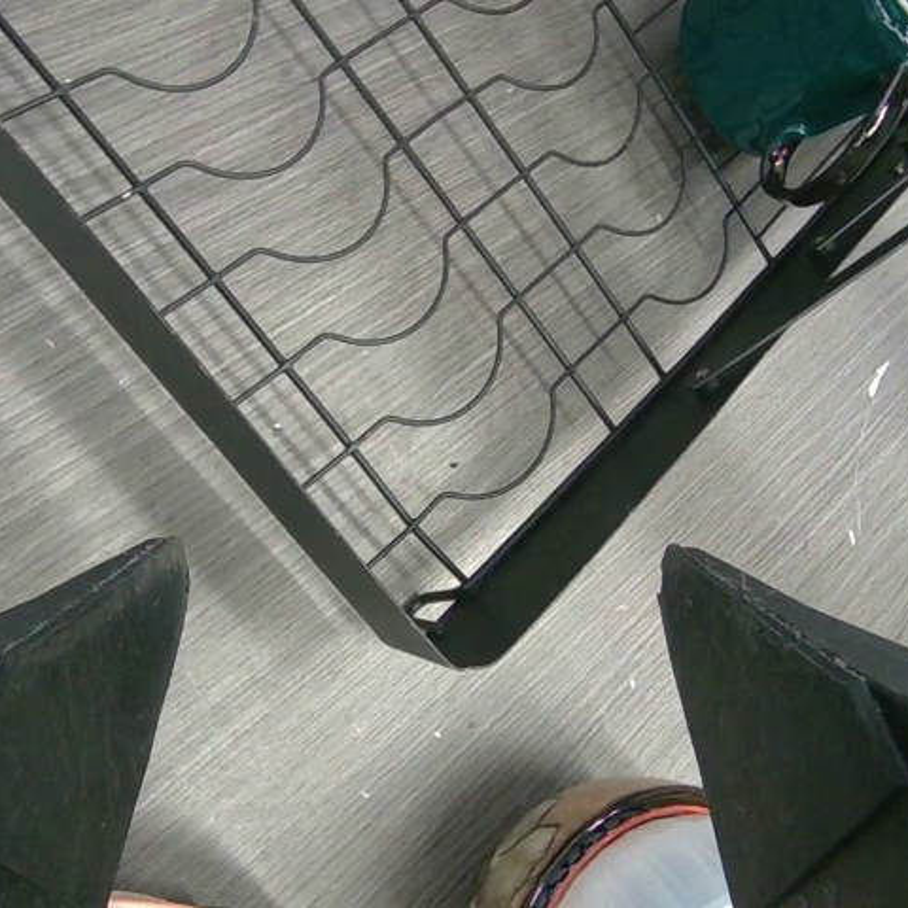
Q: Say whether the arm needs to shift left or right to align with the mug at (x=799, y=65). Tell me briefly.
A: Going by the photo, right.
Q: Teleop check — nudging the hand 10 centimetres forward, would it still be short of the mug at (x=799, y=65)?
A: Yes.
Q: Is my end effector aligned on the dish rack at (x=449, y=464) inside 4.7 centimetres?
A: No.
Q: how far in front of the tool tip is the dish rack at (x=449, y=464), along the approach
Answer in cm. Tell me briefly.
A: About 10.9 centimetres, forward only.
